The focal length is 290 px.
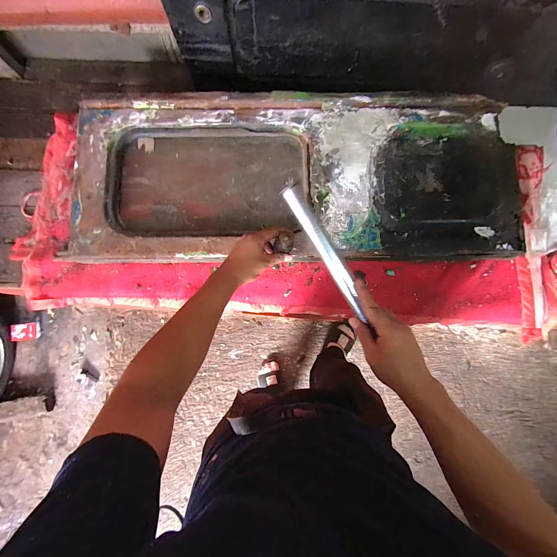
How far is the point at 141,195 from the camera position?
652mm

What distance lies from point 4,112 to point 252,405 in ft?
3.078

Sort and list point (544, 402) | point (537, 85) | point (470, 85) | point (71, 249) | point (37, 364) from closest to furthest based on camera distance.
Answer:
point (71, 249) < point (470, 85) < point (537, 85) < point (544, 402) < point (37, 364)

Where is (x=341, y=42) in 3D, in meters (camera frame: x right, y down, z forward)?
(0.131, -0.489, 0.598)

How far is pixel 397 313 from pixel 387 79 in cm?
54.6

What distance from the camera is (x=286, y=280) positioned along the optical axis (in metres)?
0.683

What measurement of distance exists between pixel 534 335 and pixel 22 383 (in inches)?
77.80

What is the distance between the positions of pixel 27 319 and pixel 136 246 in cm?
119.9

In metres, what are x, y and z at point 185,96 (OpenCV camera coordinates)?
(-0.212, -0.414, 0.659)

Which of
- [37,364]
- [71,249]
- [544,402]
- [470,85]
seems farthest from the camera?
[37,364]

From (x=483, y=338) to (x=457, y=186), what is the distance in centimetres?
96.9

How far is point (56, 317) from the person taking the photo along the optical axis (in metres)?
1.397

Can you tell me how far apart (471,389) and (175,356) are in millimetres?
1373

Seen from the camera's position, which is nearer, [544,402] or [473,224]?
[473,224]

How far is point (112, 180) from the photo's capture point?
0.652 meters

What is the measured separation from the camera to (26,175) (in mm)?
733

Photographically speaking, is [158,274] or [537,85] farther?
[537,85]

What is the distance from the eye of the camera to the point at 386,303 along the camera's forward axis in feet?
2.241

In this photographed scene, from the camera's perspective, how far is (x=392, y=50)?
614 millimetres

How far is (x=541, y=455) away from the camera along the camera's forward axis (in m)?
1.229

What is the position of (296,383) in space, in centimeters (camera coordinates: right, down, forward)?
(7.8, 46.3, 127.6)

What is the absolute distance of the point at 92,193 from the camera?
641 millimetres
